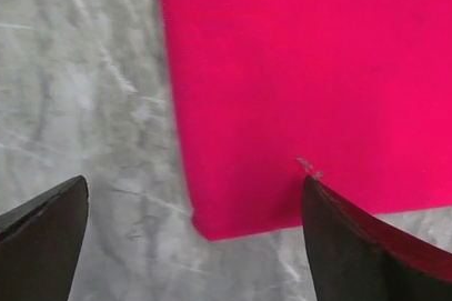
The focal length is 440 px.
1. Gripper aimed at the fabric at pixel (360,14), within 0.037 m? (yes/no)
No
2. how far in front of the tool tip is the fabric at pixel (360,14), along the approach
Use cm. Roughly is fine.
Around 4 cm
